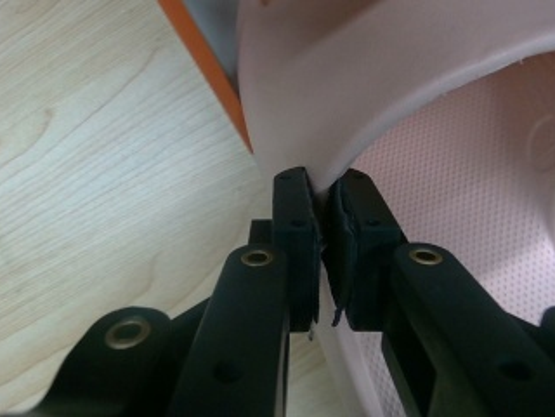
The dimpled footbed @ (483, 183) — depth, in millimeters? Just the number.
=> 172
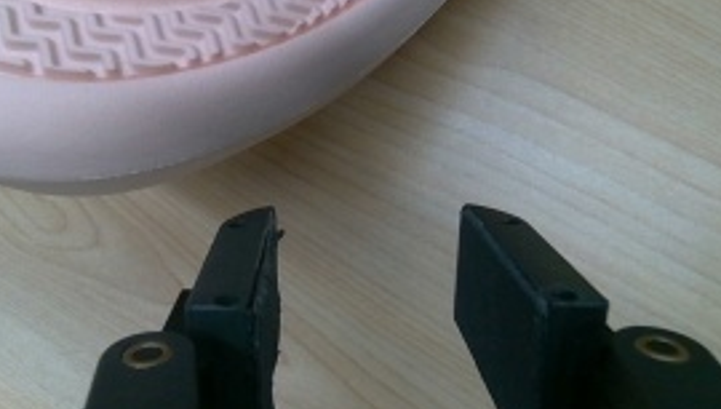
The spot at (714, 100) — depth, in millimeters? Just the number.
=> 211
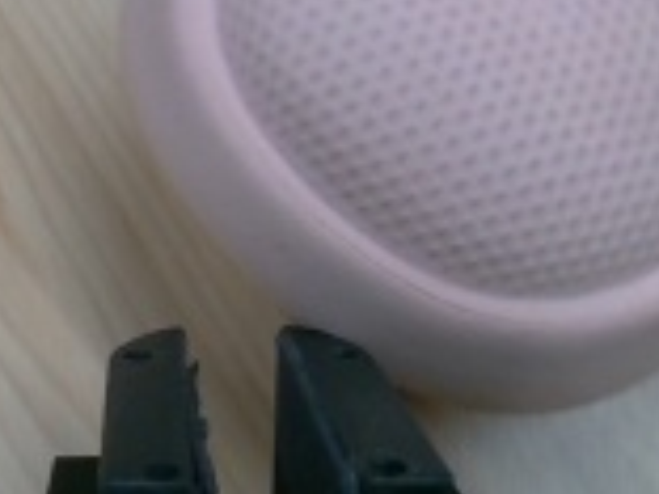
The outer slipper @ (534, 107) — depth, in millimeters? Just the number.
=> 120
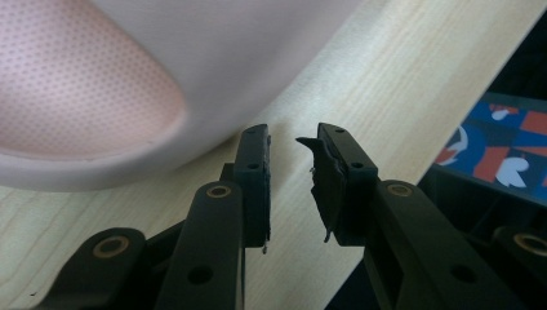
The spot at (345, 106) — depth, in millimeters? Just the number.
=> 129
